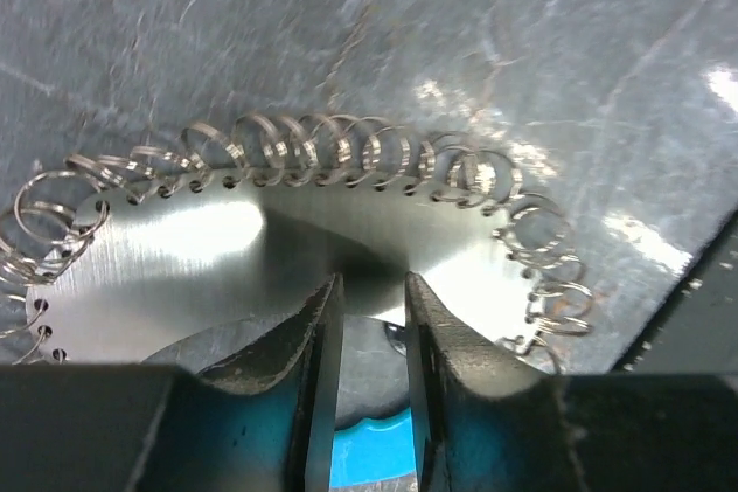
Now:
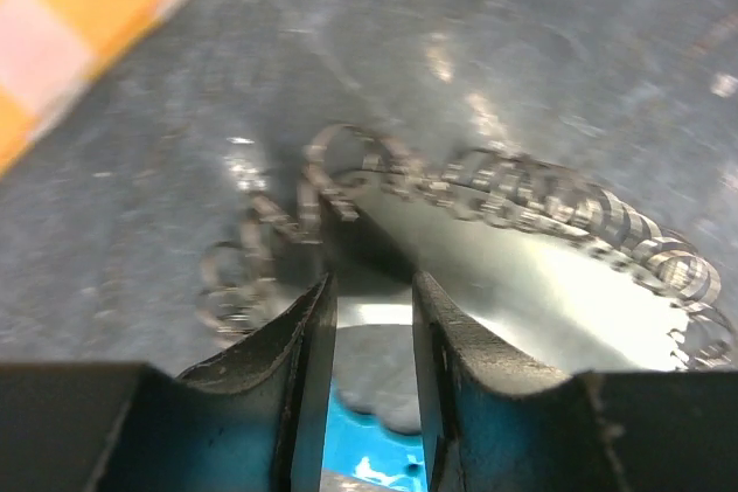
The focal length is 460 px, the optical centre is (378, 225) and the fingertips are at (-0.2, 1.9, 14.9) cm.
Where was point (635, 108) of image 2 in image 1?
[352, 17]
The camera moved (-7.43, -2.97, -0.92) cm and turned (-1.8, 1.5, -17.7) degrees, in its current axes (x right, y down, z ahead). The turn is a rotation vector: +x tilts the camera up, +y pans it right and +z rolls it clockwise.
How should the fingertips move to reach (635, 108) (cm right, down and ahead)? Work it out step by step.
In image 1: (352, 17)
Lens distortion: small
Without the rotation = (352, 17) rotated by (1.8, -1.5, 17.7) degrees = (407, 0)
Disparity in x = 407 - 635 = -228 px
Pixels from centre = 407 - 378 = 29 px
Depth = (focal length * move right - pixels from centre * move ahead) / disparity = (460 * (-7.43) - 29 * (-0.92)) / (-228) = (-3417.8 - (-26.68)) / (-228) = -3391.12 / (-228) = 14.9 cm
Right of the camera: about 8.5 cm
Down from the camera: about -3.9 cm
From the fingertips = (right, down, depth) - fingertips = (8.5, -3.9, 14.9) - (-0.2, 1.9, 14.9) = (8.7, -5.8, 0.0) cm
Would closing now pinch that exact spot? no
